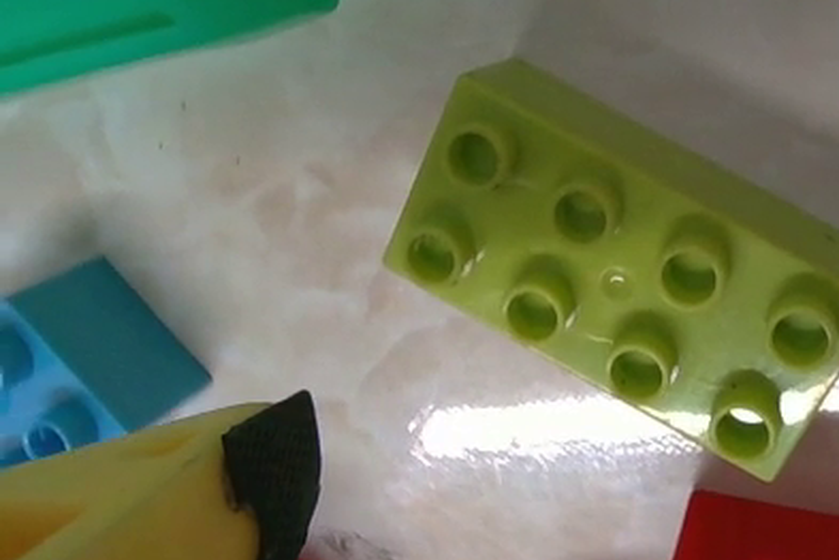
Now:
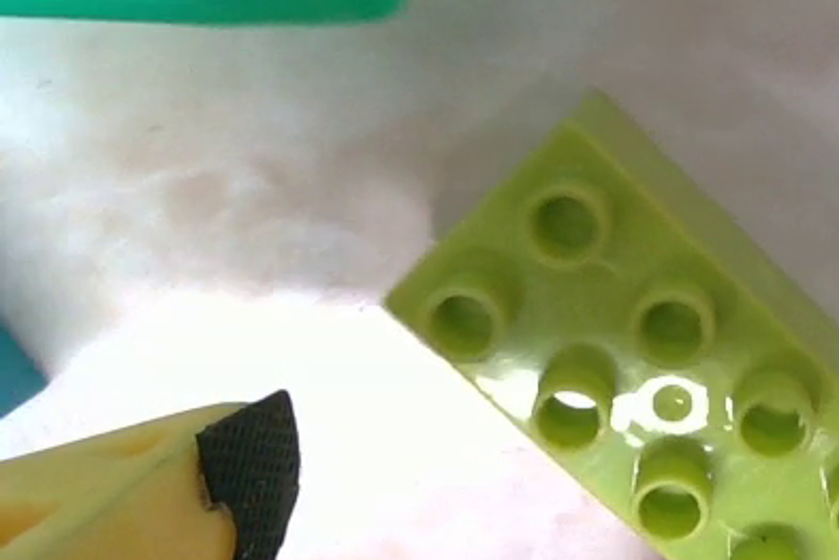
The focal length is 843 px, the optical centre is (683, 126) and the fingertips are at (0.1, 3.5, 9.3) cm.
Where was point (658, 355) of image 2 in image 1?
[579, 242]
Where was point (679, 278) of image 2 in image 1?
[575, 175]
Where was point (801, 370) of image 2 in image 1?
[707, 228]
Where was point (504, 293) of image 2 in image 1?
[453, 225]
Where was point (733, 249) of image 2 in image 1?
[643, 149]
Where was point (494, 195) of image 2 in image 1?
[427, 150]
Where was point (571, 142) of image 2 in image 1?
[465, 92]
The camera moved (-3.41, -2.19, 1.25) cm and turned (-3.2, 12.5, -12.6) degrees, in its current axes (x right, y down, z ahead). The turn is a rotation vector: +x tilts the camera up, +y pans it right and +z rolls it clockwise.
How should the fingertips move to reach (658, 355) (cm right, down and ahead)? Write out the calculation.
Match in image 1: (579, 242)
Lens distortion: small
With the camera's turn undone = (579, 242) rotated by (3.2, -12.5, 12.6) degrees = (367, 152)
Parallax in x = 367 - 658 = -291 px
Pixels from centre = 367 - 683 = -316 px
Depth = (focal length × move right - pixels from centre × move ahead) / parallax = (843 × (-3.41) - (-316) × 1.25) / (-291) = (-2874.63 - (-395)) / (-291) = -2479.63 / (-291) = 8.5 cm
Right of the camera = (x - centre x) × depth / focal length = (658 - 683) × 8.5 / 843 = -0.3 cm
Down from the camera = (y - centre y) × depth / focal length = (355 - 126) × 8.5 / 843 = 2.3 cm
Offset = (right, down, depth) - fingertips = (-0.3, 2.3, 8.5) - (0.1, 3.5, 9.3) = (-0.4, -1.2, -0.8) cm
Between the fingers? maybe
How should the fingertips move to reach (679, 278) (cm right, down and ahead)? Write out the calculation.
Match in image 1: (575, 175)
Lens distortion: small
With the camera's turn undone = (575, 175) rotated by (3.2, -12.5, 12.6) degrees = (378, 82)
Parallax in x = 378 - 679 = -301 px
Pixels from centre = 378 - 683 = -305 px
Depth = (focal length × move right - pixels from centre × move ahead) / parallax = (843 × (-3.41) - (-305) × 1.25) / (-301) = (-2874.63 - (-381.25)) / (-301) = -2493.38 / (-301) = 8.3 cm
Right of the camera = (x - centre x) × depth / focal length = (679 - 683) × 8.3 / 843 = 0.0 cm
Down from the camera = (y - centre y) × depth / focal length = (278 - 126) × 8.3 / 843 = 1.5 cm
Offset = (right, down, depth) - fingertips = (0.0, 1.5, 8.3) - (0.1, 3.5, 9.3) = (-0.1, -2.0, -1.0) cm
Between the fingers? no
